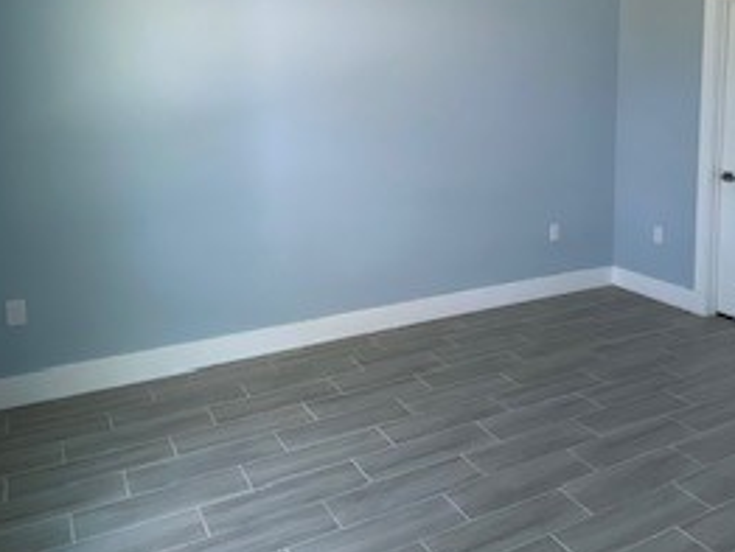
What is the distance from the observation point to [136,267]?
3727mm

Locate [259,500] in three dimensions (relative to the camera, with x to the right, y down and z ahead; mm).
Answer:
(-344, 748, 2794)

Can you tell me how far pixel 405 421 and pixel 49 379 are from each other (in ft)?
5.48

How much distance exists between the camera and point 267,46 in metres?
3.67

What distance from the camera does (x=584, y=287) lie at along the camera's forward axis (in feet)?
16.3

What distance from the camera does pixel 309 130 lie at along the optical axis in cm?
389

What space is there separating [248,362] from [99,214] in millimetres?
1057

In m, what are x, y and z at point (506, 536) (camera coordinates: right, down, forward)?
(0.48, 0.82, 2.48)

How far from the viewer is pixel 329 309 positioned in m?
4.22

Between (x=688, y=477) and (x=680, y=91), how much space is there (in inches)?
102

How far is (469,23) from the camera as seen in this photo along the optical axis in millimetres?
4111

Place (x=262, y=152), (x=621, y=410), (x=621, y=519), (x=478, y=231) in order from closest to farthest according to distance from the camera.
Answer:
(x=621, y=519)
(x=621, y=410)
(x=262, y=152)
(x=478, y=231)

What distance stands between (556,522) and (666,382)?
4.22 feet

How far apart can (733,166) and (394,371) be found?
2.36 meters

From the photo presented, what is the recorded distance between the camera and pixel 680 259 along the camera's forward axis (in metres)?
4.46

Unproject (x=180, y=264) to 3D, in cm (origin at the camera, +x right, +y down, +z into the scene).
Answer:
(-90, -10, 380)

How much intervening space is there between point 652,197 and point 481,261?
1.26m

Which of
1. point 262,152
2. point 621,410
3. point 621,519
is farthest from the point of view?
point 262,152

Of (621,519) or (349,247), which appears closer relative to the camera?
(621,519)

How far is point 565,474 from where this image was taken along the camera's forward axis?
2.79 m

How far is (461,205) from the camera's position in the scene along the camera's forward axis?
14.5 feet
